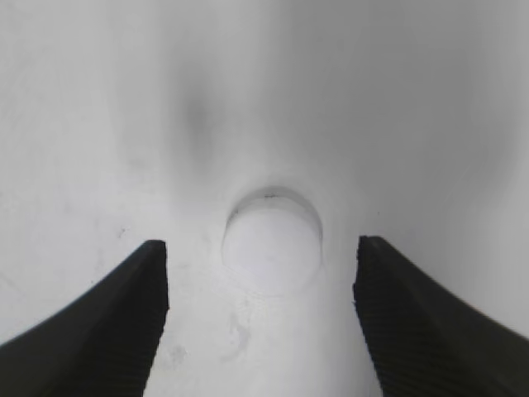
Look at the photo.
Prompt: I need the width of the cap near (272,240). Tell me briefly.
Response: 38 millimetres, roughly.

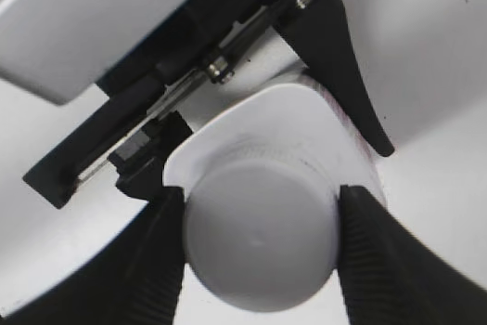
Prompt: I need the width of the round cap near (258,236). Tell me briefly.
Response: 35 millimetres, roughly.

